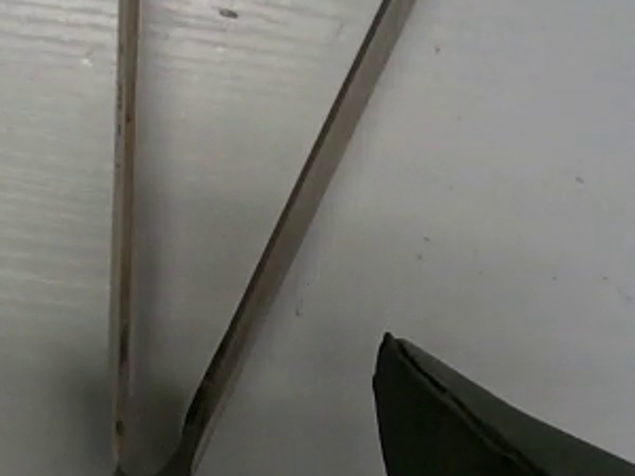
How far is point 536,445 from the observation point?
0.10 m

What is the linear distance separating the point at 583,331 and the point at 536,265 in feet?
0.07

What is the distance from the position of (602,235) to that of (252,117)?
9.3 centimetres

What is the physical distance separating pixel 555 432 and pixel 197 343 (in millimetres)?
118

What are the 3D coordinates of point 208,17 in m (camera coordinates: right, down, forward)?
(-0.026, -0.052, 0.195)

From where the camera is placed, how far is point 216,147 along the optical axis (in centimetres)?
20.0

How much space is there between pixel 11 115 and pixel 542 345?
145 millimetres

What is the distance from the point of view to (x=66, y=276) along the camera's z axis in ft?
0.65

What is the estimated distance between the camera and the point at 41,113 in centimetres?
19.2

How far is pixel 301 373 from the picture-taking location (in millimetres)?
213

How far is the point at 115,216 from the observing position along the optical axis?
0.20 metres

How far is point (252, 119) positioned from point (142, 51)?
0.101 ft

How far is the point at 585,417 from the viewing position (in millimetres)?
228

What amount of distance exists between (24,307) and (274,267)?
0.06m

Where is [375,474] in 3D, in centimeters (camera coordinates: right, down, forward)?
(1.5, 6.2, 22.1)

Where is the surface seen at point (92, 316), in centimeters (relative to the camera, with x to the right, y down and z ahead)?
(-5.6, 2.0, 20.2)

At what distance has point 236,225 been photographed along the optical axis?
0.669 ft

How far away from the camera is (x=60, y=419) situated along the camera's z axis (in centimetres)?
20.5
